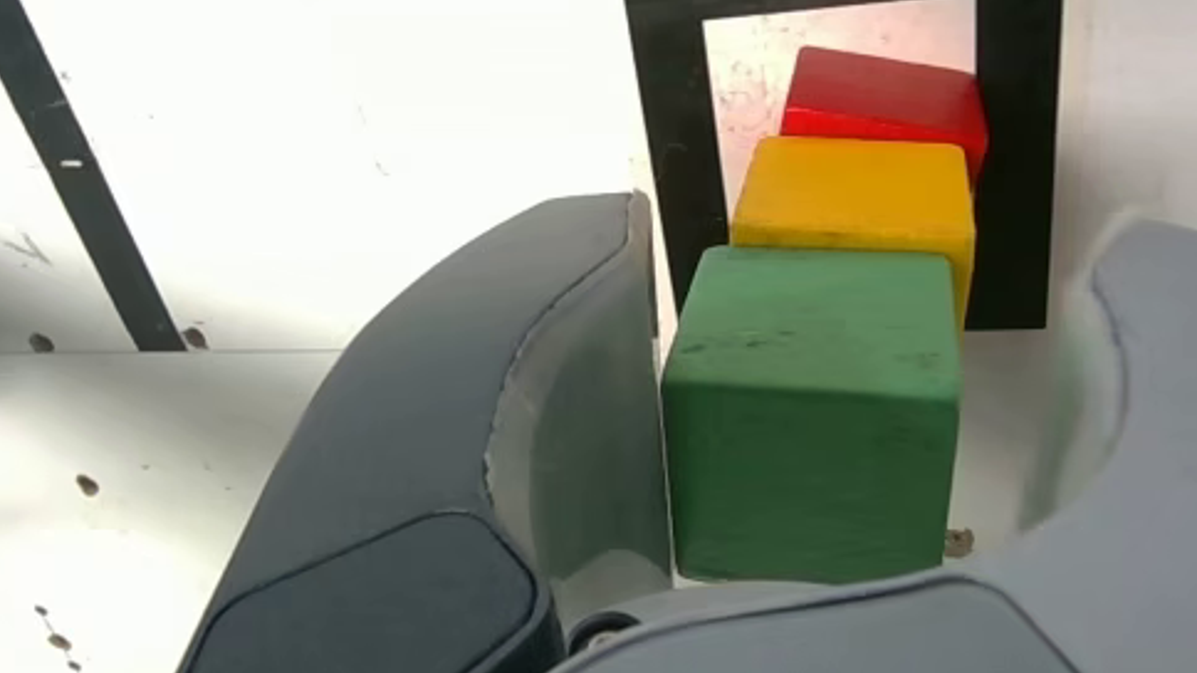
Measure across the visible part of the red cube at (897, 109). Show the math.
Physical size: about 4.0 cm
Opposite edges: (793, 84), (985, 131)
Size in pixels = sqrt((985 - 793)^2 + (131 - 84)^2) = 198 px
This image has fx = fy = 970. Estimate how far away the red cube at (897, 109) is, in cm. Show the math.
Depth = focal length * physical size / size in pixels = 970 * 4.0 / 198 = 19.6 cm
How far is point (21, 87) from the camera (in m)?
0.281
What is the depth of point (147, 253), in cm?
30.4
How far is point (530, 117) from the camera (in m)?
0.250
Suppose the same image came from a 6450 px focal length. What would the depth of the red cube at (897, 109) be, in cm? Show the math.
Depth = focal length * physical size / size in pixels = 6450 * 4.0 / 198 = 130.3 cm
